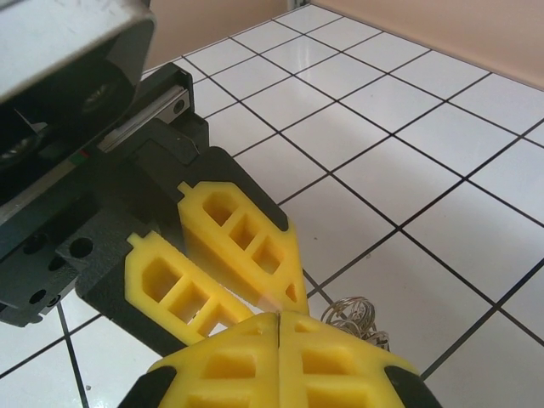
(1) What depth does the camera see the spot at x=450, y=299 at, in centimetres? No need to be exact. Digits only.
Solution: 27
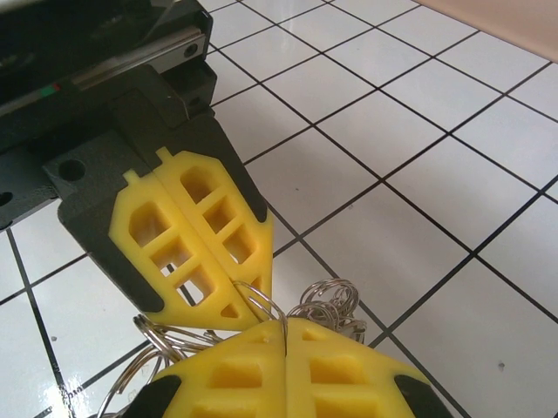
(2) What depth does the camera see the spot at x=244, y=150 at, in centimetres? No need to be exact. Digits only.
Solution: 35
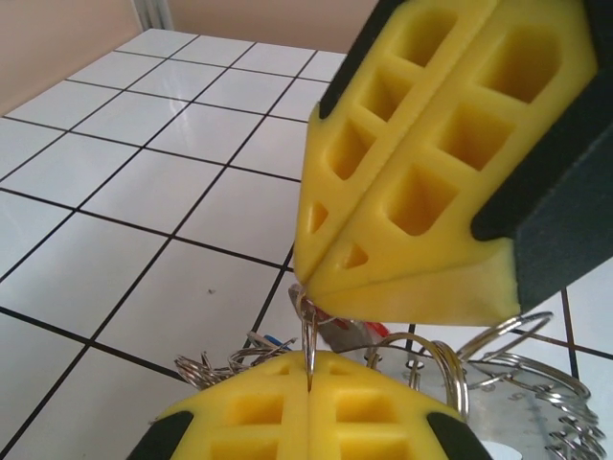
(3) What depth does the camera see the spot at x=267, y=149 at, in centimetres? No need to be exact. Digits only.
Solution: 39
